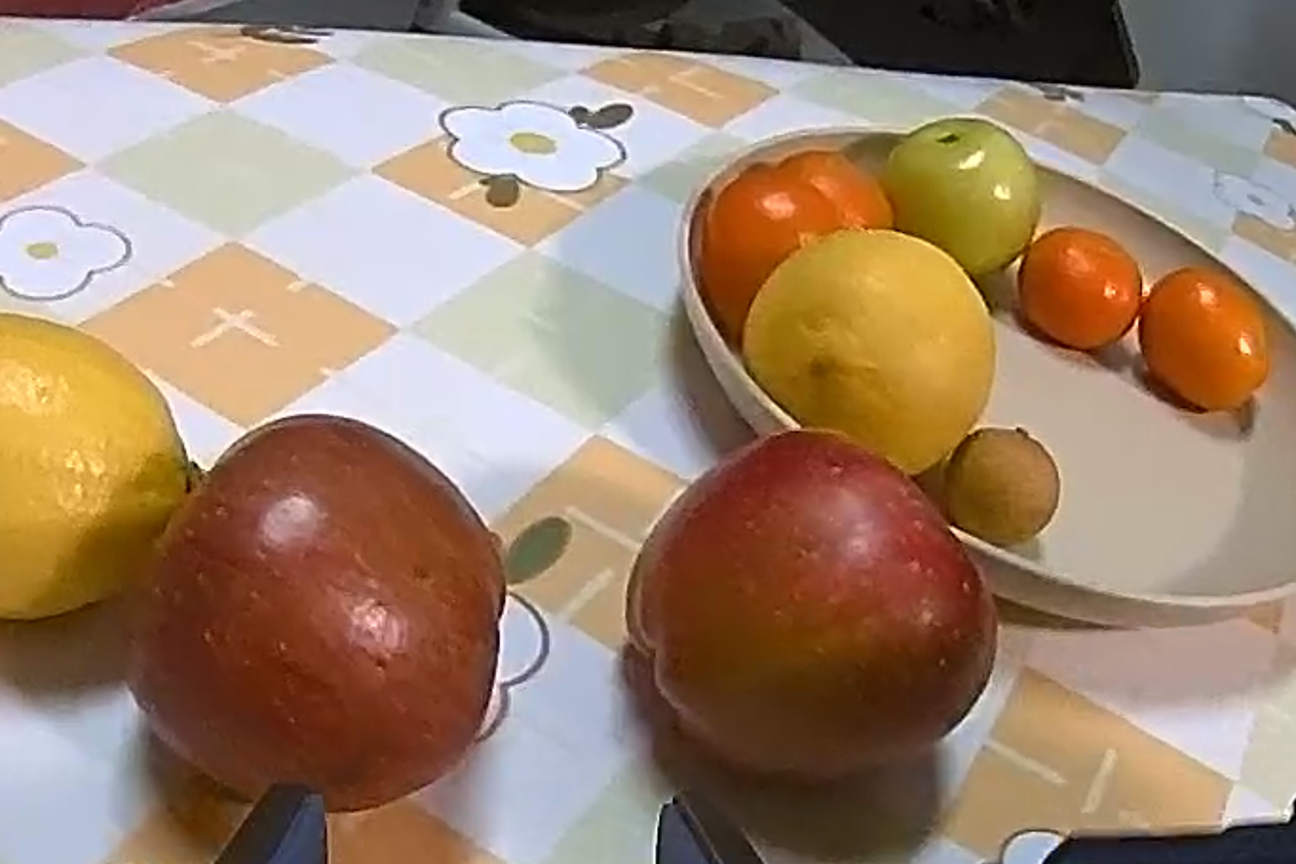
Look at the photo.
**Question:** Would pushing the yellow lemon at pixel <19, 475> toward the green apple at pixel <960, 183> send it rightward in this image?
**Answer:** yes

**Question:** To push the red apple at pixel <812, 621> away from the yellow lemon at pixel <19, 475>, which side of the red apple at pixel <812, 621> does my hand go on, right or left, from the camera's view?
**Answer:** left

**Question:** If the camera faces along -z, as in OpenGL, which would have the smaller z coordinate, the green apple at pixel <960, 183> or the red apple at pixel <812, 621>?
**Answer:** the green apple

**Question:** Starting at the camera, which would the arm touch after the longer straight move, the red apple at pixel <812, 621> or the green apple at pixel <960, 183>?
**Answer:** the green apple

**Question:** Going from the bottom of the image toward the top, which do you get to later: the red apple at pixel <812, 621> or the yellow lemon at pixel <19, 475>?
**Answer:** the yellow lemon

